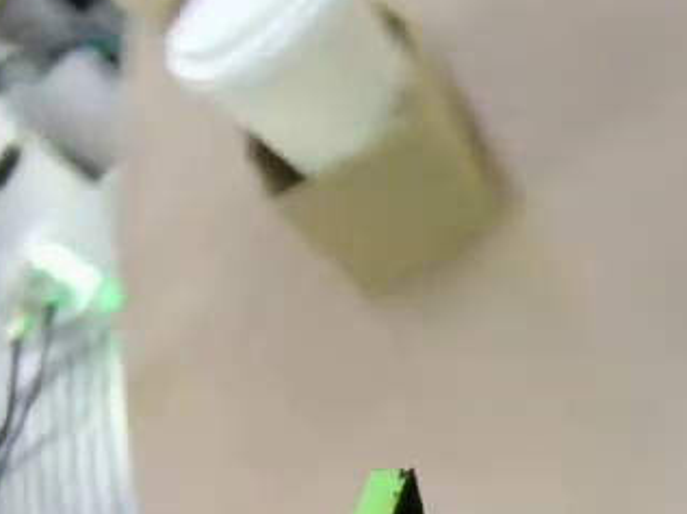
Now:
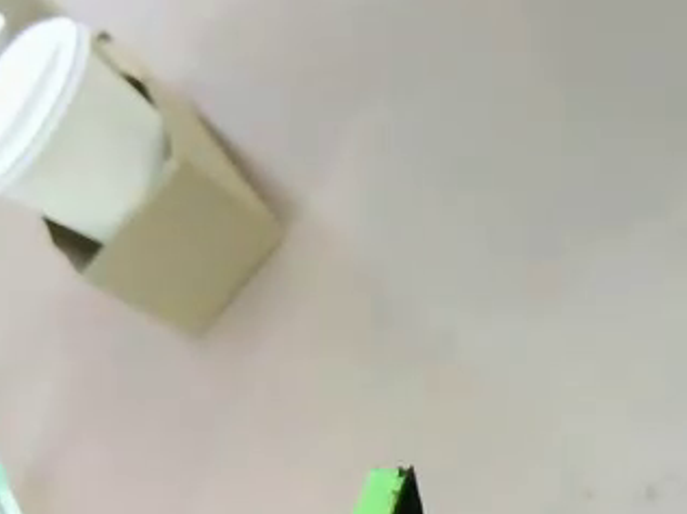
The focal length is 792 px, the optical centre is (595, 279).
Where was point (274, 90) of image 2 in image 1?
[531, 72]
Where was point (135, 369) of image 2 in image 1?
[297, 310]
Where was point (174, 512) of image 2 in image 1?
[290, 472]
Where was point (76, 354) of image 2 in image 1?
[240, 269]
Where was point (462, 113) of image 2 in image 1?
out of view
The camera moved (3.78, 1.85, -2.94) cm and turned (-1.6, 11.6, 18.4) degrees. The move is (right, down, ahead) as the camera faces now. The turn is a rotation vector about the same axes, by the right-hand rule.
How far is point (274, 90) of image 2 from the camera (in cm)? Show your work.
Same point in image 1: (531, 72)
Lens distortion: too large to triangulate
Estimated depth: about 46.9 cm
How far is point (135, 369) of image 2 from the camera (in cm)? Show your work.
Same point in image 1: (297, 310)
Lens distortion: too large to triangulate
Estimated depth: about 41.8 cm
